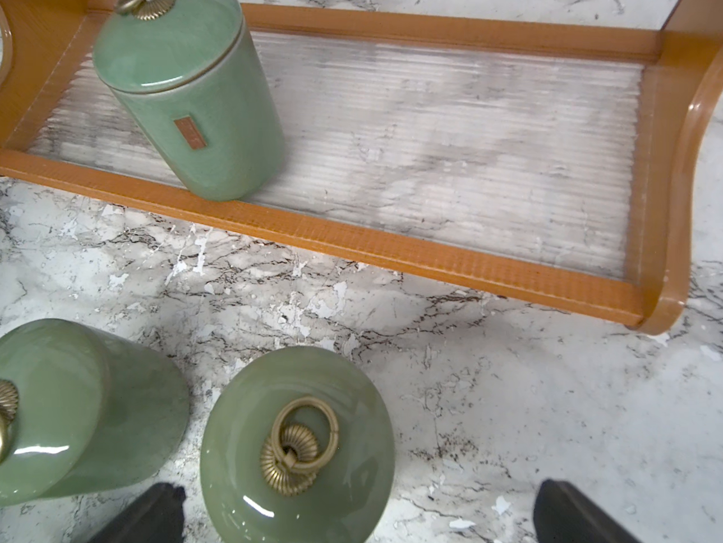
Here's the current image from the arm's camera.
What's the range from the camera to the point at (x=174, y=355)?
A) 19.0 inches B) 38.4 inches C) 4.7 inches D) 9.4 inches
D

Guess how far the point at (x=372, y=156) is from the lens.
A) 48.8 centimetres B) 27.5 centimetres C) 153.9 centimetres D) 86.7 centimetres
B

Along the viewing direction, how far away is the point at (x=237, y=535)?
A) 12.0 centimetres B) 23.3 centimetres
A

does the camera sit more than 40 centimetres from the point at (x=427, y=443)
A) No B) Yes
A

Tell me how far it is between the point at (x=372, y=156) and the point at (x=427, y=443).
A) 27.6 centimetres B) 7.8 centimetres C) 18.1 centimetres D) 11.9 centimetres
C

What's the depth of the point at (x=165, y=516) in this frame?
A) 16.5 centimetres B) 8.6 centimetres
B

